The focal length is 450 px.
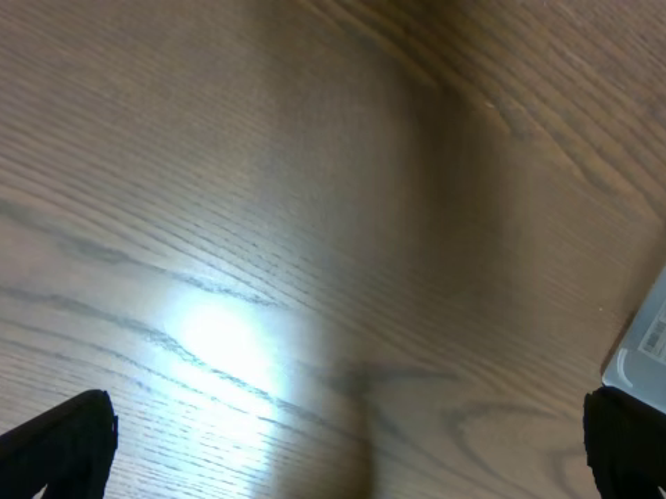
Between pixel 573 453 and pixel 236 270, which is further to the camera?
pixel 573 453

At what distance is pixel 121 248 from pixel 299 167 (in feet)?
0.416

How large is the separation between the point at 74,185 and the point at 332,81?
0.175m

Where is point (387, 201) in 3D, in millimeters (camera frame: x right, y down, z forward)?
(39, -34, 317)

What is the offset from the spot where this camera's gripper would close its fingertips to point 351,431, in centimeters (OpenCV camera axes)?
(0.8, 10.9, 25.8)

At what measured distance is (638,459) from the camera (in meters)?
0.068

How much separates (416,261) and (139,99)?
21.1 cm

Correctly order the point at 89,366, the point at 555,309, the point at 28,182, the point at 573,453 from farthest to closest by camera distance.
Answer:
the point at 573,453 → the point at 555,309 → the point at 89,366 → the point at 28,182

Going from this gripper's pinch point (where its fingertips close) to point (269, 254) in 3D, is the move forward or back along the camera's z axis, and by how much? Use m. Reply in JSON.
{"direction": "forward", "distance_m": 0.220}

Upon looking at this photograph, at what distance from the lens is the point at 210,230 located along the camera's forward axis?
1.007 ft

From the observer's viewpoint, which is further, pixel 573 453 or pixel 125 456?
pixel 573 453

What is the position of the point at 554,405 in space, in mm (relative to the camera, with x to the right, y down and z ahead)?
(191, 135, 373)

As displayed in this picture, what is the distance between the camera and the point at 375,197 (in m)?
0.315

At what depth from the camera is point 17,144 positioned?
28.3 centimetres

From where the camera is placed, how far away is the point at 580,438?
86 mm

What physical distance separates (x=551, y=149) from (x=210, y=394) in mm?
309

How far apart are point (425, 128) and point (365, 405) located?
0.213 meters

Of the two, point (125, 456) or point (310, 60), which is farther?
point (125, 456)

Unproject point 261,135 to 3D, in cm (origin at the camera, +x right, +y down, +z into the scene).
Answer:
(-4.6, -7.4, 29.8)

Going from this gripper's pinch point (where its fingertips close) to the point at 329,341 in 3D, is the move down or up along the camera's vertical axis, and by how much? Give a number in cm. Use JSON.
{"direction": "down", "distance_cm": 3.4}

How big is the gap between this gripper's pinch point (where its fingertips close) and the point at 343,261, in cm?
22.9

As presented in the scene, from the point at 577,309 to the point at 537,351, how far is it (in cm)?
4.8

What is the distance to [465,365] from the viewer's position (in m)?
0.353

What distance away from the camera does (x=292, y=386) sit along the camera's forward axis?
1.110ft

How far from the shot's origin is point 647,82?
32.1cm

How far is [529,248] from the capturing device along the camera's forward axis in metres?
0.338

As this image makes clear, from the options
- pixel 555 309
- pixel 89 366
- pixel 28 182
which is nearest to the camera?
pixel 28 182
